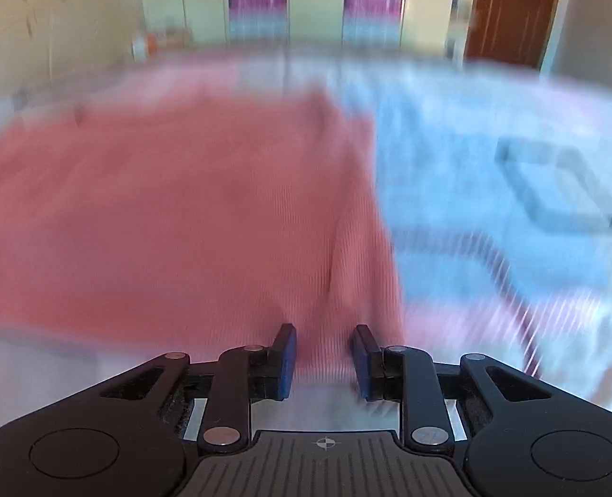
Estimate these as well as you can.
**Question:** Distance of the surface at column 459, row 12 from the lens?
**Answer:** 215.7 cm

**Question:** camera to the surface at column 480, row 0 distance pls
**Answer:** 220.4 cm

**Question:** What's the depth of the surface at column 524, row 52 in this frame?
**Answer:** 251.6 cm

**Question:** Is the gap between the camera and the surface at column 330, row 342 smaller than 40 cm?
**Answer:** yes

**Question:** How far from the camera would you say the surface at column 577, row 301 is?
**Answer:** 18.6 cm

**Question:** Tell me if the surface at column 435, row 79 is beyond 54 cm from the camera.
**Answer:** no

